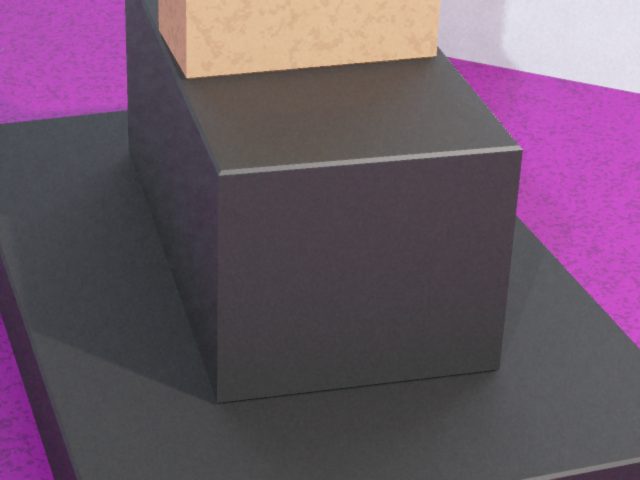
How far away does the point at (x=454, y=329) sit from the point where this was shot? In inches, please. 15.3 inches
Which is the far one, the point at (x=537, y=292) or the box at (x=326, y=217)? the point at (x=537, y=292)
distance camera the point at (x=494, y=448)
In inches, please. 14.6 inches
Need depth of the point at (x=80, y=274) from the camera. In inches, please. 17.0 inches
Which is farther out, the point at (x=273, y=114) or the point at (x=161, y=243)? the point at (x=161, y=243)
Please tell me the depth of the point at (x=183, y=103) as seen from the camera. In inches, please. 15.2 inches
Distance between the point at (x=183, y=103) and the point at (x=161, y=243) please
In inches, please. 2.7 inches
